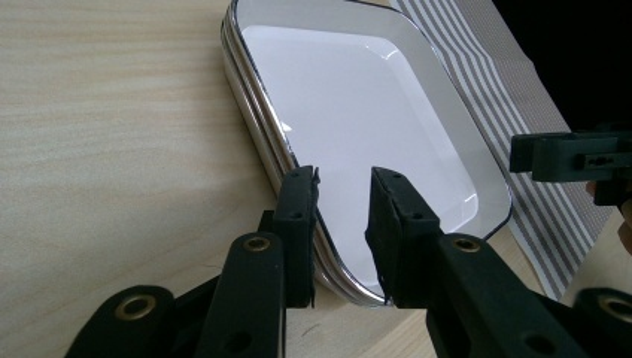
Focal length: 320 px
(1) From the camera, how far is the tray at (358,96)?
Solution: 19.8 centimeters
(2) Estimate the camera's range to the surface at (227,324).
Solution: 5.0 centimeters
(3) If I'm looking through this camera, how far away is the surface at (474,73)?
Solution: 33.2 centimeters
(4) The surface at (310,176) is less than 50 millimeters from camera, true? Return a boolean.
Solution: false
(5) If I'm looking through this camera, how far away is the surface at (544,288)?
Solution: 24.4 centimeters
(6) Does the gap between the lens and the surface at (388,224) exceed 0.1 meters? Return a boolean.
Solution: false
